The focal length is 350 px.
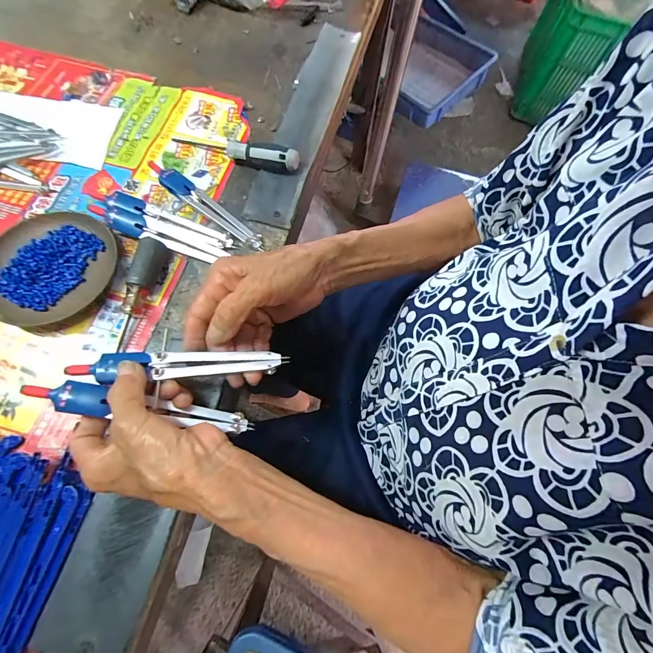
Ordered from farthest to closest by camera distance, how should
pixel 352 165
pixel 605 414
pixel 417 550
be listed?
pixel 352 165
pixel 417 550
pixel 605 414

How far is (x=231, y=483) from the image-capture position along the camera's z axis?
7.71 inches

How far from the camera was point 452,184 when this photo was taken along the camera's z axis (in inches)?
44.75

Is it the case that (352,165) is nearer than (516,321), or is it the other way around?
(516,321)

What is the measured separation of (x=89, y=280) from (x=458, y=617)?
375mm

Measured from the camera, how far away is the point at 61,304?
0.305 m

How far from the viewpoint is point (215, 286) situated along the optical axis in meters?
0.253

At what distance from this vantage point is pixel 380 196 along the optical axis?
123.3 cm

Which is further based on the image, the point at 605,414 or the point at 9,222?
the point at 9,222

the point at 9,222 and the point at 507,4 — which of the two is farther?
the point at 507,4

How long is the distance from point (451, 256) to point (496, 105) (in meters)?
1.564

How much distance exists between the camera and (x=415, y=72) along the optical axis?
1117mm

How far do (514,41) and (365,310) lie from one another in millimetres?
1953

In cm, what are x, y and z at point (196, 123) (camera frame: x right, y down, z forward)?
(-15.3, -23.8, 40.7)

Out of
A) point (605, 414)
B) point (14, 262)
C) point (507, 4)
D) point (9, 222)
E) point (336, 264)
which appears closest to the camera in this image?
point (605, 414)

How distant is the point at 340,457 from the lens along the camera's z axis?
411mm

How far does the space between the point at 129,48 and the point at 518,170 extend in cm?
51.7

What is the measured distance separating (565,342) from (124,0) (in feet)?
2.333

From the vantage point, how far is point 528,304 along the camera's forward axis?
0.192 m

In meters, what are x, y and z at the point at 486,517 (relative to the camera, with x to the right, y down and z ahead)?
(0.088, 0.105, 0.191)

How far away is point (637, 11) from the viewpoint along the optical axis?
1.251m

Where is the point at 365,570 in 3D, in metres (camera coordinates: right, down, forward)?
(0.022, 0.139, 0.198)

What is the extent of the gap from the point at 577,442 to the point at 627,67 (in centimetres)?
19.9
